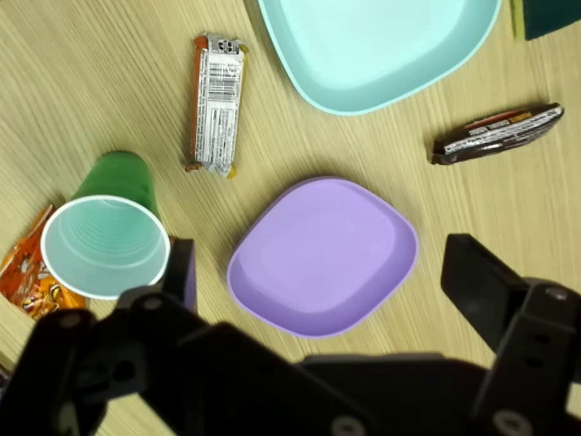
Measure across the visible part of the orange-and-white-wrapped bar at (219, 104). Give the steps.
Physical size ≈ 3.9 cm
Endpoints: (193, 102), (238, 107)
Size in pixels = √((238 − 193)² + (107 − 102)²) = 45 px
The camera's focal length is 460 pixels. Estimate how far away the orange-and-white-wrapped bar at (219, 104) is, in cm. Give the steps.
Depth = focal length × physical size ÷ size in pixels = 460 × 3.9 ÷ 45 = 39.9 cm
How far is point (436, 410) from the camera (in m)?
0.079
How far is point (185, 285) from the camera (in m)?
0.127
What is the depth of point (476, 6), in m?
0.391
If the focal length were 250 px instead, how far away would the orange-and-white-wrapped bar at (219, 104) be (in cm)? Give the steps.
Depth = focal length × physical size ÷ size in pixels = 250 × 3.9 ÷ 45 = 21.7 cm
